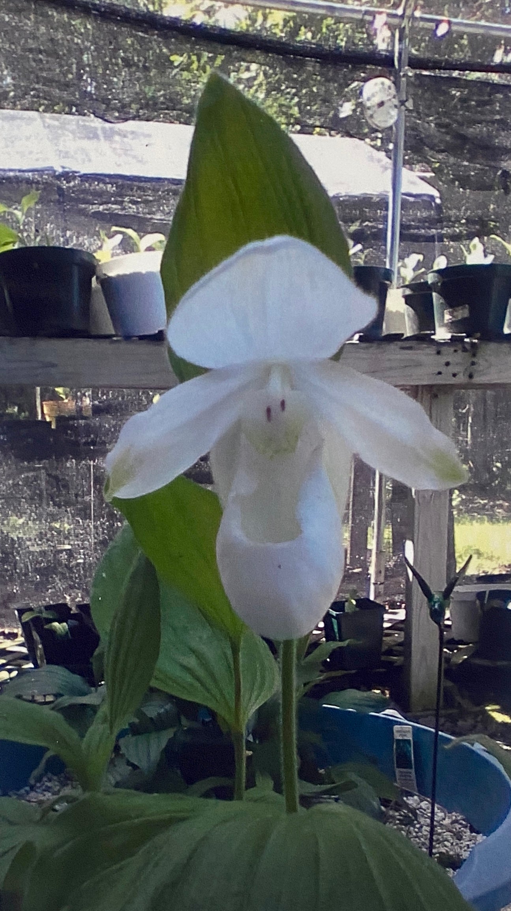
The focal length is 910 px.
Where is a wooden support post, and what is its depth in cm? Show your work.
Pixel: (426, 567)
Edge pixels: (418, 709), (440, 389)
Span in pixels = √((440 − 418)² + (709 − 389)²) = 321 px
Real span ≈ 58.0 cm
Distance = focal length × real span / span in pixels = 910 × 58.0 / 321 = 164.4 cm
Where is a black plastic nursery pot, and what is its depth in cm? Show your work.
Pixel: (66, 644)
Edge pixels: (17, 611), (91, 657)
Span in pixels = √((91 − 17)² + (657 − 611)²) = 87 px
Real span ≈ 14.9 cm
Distance = focal length × real span / span in pixels = 910 × 14.9 / 87 = 155.9 cm
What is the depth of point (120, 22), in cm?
171.2
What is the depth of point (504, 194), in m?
1.904
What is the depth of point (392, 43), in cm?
182.9
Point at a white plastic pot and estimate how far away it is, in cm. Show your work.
Pixel: (133, 293)
Edge pixels: (127, 253), (141, 334)
Span in pixels = √((141 − 127)² + (334 − 253)²) = 82 px
Real span ≈ 14.6 cm
Distance = focal length × real span / span in pixels = 910 × 14.6 / 82 = 162.0 cm
